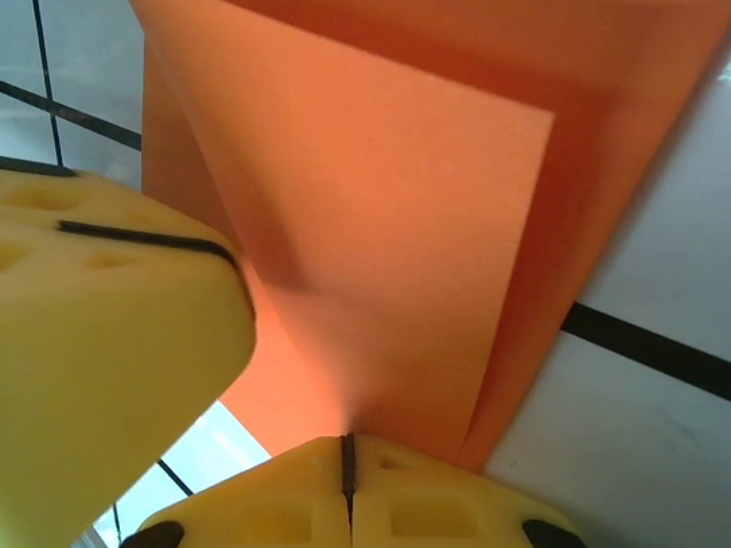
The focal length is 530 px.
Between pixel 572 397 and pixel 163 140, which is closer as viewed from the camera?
pixel 572 397

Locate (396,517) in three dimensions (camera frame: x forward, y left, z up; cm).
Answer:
(7.0, -0.4, -3.2)

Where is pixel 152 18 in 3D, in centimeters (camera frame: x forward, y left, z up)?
(8.9, 3.7, 4.4)

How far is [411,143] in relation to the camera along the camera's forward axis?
6.2 cm

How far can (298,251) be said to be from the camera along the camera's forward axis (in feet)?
0.27

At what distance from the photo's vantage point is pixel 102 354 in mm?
56

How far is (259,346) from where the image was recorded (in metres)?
0.10

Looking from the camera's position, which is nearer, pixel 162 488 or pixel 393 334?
pixel 393 334

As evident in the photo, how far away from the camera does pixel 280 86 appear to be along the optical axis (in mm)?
73

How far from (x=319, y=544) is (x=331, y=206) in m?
0.04

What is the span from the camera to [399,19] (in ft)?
0.20

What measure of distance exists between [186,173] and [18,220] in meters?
0.04

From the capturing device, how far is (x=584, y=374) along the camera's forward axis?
0.204ft

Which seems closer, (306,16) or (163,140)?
(306,16)

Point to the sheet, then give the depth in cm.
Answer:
(422,210), 6.4 cm

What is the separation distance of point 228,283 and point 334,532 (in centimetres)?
3.2

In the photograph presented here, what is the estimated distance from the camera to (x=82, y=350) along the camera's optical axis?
5.4 cm

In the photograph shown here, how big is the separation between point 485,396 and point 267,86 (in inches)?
2.05
